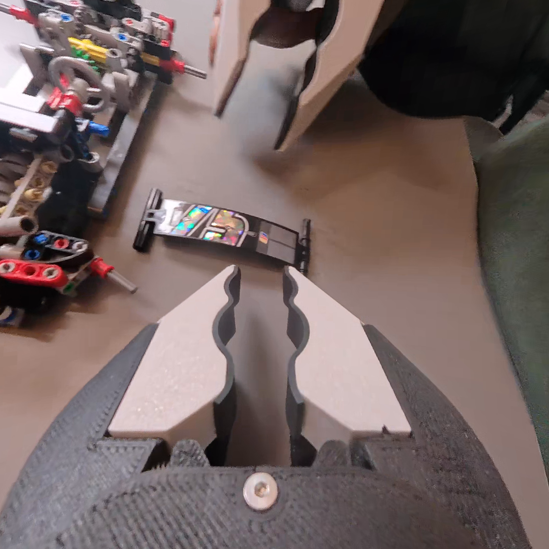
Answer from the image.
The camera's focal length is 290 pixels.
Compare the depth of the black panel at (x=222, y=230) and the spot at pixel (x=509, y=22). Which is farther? the spot at pixel (x=509, y=22)
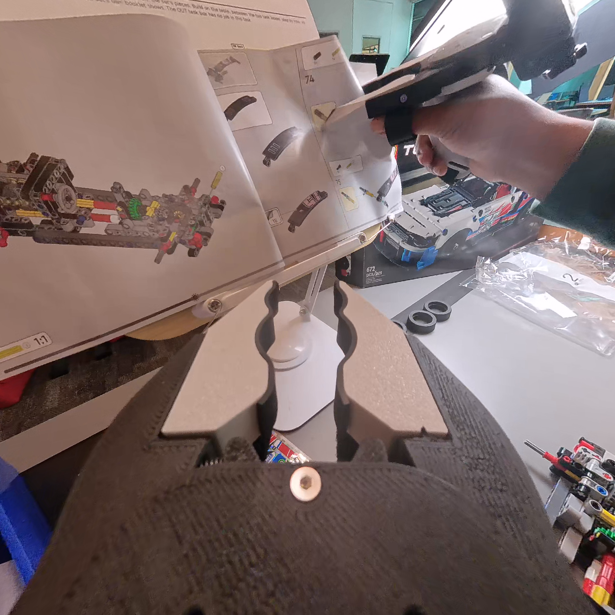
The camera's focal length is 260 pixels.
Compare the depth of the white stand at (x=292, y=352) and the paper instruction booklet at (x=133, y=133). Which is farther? the white stand
